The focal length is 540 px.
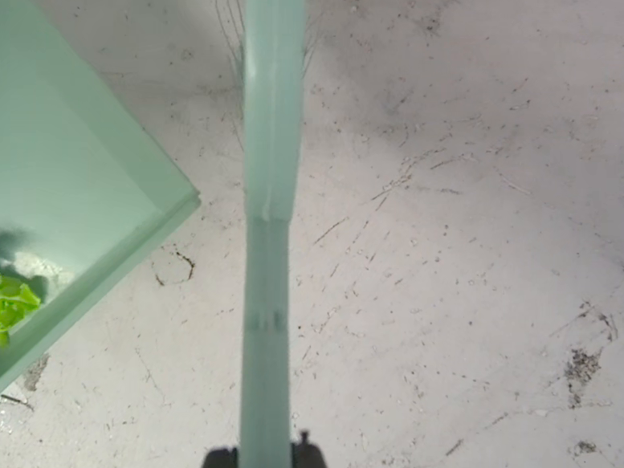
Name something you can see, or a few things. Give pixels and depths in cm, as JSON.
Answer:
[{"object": "dustpan", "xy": [39, 133], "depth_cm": 20.1}, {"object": "brush", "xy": [274, 34], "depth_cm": 8.4}]

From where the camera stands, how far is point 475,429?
0.294m

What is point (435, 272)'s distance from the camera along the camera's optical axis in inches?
11.62

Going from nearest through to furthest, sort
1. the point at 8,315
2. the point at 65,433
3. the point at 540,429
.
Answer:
the point at 8,315, the point at 65,433, the point at 540,429

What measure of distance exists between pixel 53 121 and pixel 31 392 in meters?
0.143

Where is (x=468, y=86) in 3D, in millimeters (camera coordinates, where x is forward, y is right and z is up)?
(301, 85, 78)

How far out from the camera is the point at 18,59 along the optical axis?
0.196 metres

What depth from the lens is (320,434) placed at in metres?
0.287

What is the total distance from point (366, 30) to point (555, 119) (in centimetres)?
11.2

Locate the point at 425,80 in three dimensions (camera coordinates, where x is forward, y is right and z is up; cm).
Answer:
(29.9, 6.1, 8.0)

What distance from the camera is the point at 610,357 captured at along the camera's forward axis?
0.302 m

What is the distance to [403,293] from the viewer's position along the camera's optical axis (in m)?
0.293

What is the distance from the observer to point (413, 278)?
0.294 meters

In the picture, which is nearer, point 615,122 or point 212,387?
point 212,387

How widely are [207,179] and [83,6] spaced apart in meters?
0.117

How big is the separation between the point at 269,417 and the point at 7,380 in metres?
0.139

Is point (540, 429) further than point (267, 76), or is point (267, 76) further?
point (540, 429)

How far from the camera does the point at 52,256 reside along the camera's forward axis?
0.207 meters
